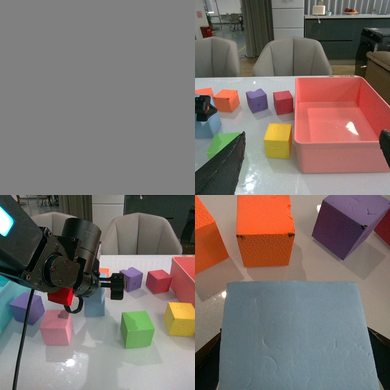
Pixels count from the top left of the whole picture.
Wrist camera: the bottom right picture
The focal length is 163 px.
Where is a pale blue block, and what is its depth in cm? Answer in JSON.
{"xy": [295, 337], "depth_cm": 6.6}
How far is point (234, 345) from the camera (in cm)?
6.4
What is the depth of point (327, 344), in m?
0.07
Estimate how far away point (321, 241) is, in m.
0.23
